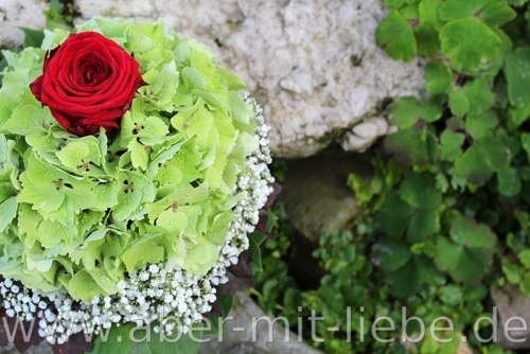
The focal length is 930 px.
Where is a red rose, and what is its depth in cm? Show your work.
Location: (88, 83)
Edge pixels: (46, 105), (134, 58)
Size in pixels = sqrt((134 - 46)^2 + (105 - 58)^2) = 100 px
True size: about 5.6 cm
Depth = focal length * true size / size in pixels = 930 * 5.6 / 100 = 52.1 cm
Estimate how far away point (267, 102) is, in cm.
69.9
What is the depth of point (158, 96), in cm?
54.6
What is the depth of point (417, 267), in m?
0.773
